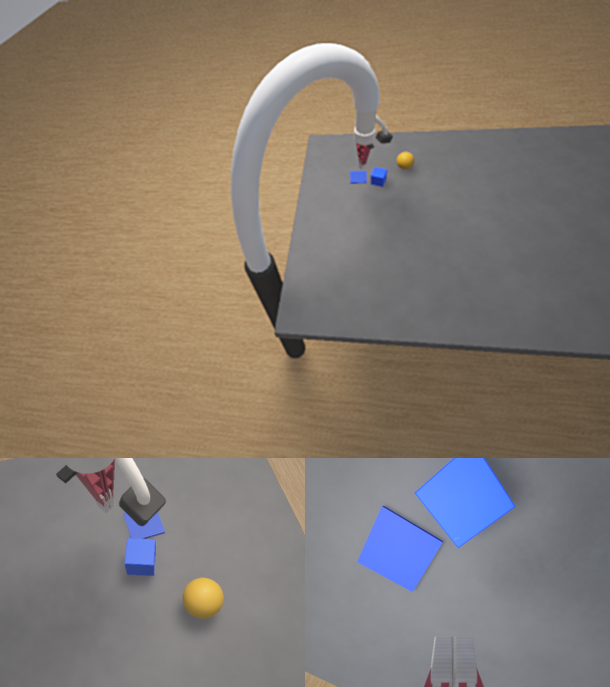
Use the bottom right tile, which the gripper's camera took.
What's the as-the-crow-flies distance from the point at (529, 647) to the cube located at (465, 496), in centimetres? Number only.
16.8

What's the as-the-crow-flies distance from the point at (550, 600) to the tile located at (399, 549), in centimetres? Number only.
14.2

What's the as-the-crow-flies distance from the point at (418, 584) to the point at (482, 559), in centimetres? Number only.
6.2

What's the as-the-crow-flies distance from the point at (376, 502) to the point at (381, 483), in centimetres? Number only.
1.5

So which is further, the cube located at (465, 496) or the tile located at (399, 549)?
tile

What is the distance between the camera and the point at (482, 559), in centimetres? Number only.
17.2

